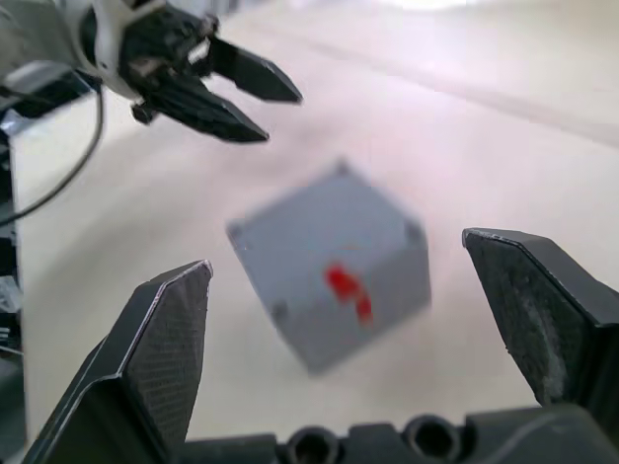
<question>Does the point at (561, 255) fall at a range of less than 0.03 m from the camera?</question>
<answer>no</answer>
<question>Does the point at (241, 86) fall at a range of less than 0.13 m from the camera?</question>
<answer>no</answer>
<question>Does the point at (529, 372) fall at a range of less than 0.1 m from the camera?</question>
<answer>yes</answer>
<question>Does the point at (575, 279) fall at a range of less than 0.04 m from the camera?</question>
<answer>no</answer>
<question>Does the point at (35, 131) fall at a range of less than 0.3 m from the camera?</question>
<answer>no</answer>
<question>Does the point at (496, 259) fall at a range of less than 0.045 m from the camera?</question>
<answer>no</answer>
